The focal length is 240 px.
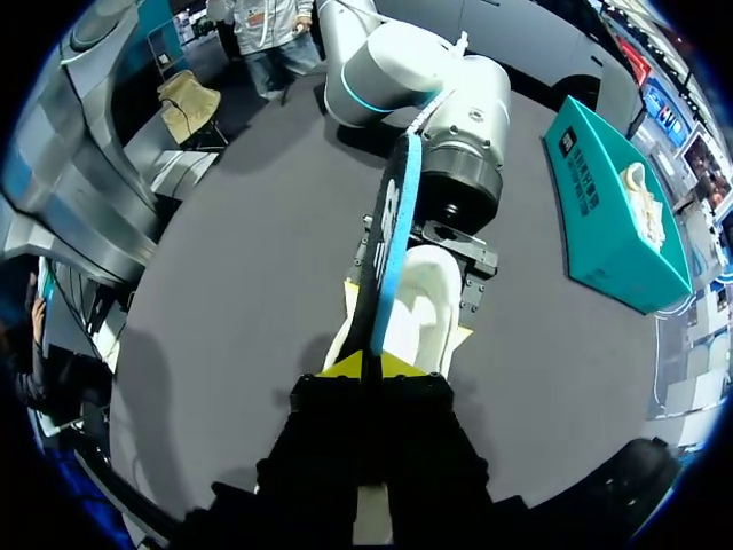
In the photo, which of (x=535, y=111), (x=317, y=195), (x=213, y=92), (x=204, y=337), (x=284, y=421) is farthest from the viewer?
(x=213, y=92)

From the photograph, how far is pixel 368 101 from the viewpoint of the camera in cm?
25.0

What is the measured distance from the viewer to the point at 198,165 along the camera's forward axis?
636 millimetres

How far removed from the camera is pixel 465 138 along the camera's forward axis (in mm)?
199

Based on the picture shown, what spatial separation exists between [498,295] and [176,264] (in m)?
0.433

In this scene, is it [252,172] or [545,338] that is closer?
[545,338]

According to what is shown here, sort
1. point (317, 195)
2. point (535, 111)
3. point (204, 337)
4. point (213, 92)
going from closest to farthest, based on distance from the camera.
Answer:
1. point (204, 337)
2. point (317, 195)
3. point (535, 111)
4. point (213, 92)

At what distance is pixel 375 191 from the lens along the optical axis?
0.315 metres

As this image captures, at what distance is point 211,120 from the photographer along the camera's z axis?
1201mm

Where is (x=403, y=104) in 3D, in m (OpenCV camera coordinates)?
(0.040, -0.198, 0.254)

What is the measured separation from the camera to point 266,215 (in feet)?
0.977

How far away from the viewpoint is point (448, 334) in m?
0.142

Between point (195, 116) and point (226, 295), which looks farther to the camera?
point (195, 116)

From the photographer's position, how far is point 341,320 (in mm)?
247

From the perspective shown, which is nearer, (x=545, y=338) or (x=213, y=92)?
(x=545, y=338)

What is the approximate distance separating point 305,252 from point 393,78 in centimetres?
22.2

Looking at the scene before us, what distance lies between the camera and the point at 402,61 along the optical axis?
0.185 meters

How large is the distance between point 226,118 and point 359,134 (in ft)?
6.776

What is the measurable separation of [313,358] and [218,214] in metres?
0.244

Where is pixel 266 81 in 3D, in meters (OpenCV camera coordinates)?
(-0.583, -1.008, 0.970)

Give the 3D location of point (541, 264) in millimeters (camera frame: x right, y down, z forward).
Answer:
(236, 0, 279)

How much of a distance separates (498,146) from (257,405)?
0.368 metres

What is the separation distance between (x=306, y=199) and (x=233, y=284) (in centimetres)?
14.5
